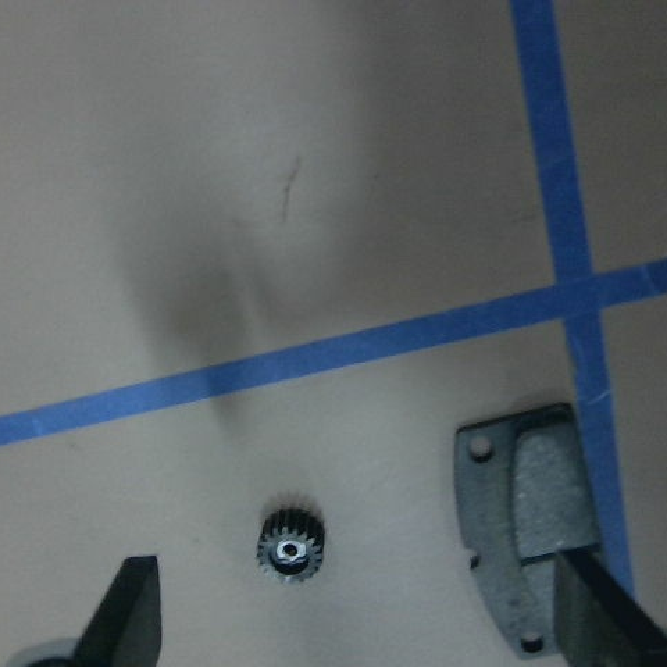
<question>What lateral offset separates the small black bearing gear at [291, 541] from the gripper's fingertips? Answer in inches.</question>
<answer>Around 0.6 inches to the left.</answer>
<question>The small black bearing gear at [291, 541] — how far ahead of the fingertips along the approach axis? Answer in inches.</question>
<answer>Looks like 1.7 inches.</answer>
